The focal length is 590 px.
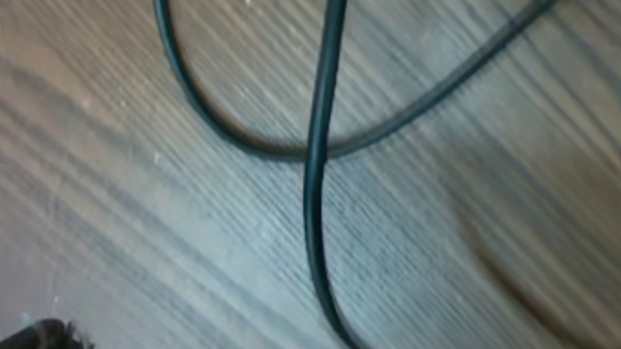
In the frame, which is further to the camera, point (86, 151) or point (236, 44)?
point (86, 151)

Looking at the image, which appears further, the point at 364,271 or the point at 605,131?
the point at 364,271

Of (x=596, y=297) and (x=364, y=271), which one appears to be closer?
(x=596, y=297)

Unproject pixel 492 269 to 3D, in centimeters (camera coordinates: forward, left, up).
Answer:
(17.3, -5.5, -2.8)

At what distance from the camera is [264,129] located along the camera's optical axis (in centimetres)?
19.1

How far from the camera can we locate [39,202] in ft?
0.788

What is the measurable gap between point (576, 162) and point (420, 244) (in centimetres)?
5.3

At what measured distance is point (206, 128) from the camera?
7.88 inches

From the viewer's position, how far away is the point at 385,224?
0.183 metres

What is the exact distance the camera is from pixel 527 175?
16.1cm

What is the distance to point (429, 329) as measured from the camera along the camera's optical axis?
7.36 inches

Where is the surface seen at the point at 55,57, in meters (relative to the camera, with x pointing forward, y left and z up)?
(0.217, 0.089, 0.042)

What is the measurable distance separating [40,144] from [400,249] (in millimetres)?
141

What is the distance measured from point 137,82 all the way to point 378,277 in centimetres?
10.4

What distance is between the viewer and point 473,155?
0.166m

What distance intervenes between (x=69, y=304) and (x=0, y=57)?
9.8cm

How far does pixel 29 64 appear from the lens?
0.223m
